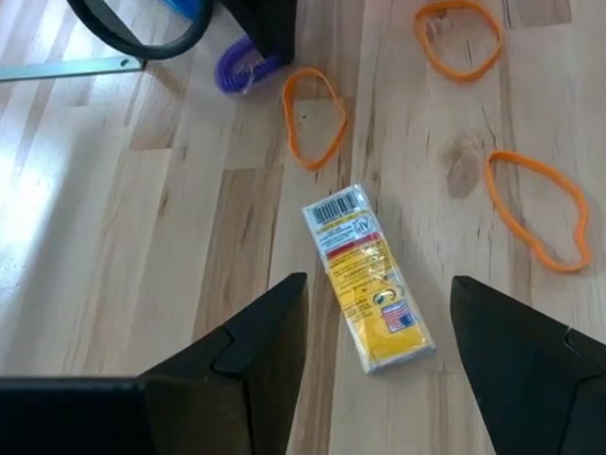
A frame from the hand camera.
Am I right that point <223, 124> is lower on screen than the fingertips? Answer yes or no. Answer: No
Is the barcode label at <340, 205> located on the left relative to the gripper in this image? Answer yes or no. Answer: Yes
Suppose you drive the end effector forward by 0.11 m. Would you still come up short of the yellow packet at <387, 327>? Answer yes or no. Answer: No
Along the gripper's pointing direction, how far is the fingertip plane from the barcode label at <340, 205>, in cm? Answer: 12.6 cm
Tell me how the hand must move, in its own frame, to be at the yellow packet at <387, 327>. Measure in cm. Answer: Right by 1.3 cm; down by 6.0 cm; forward by 7.9 cm
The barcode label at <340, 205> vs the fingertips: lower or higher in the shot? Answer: Higher
